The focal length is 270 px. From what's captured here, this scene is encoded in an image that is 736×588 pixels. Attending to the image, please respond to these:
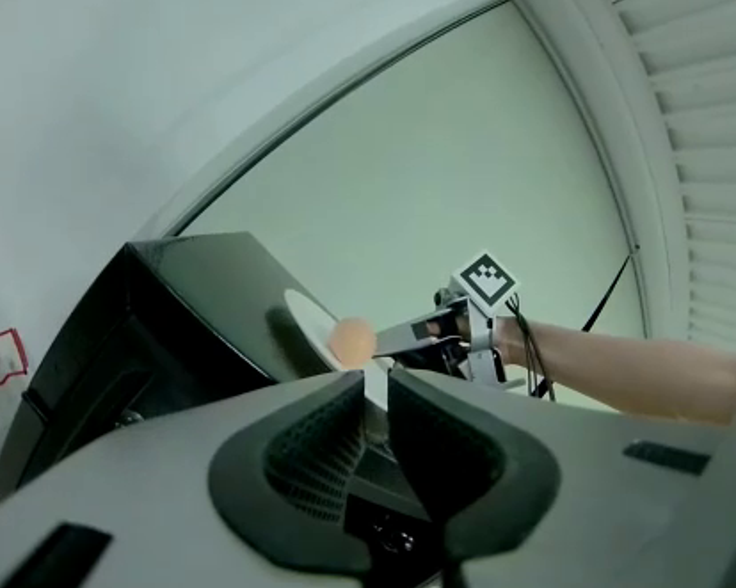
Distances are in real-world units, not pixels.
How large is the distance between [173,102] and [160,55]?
5.01 inches

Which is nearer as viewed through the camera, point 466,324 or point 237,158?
point 466,324

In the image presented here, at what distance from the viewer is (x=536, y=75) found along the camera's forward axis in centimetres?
79.7

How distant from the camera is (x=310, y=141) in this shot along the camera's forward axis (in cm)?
64.5

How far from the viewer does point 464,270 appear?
11.97 inches

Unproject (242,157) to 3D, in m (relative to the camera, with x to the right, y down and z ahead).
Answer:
(-0.324, -0.335, 0.589)

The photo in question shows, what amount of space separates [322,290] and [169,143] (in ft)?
1.739

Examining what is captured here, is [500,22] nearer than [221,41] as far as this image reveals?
No

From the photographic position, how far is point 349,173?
0.702m

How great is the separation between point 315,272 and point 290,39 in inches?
23.50

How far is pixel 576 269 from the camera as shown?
1144mm

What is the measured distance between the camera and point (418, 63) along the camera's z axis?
0.661 m

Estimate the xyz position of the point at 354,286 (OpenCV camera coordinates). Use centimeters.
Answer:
(-4.0, -2.0, 80.1)

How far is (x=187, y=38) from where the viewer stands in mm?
360

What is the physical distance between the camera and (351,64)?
524 millimetres

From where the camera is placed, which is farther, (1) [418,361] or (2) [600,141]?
(2) [600,141]

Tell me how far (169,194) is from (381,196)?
1.783ft

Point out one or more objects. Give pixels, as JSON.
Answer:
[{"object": "plate", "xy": [303, 317]}, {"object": "fridge", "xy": [162, 320]}]
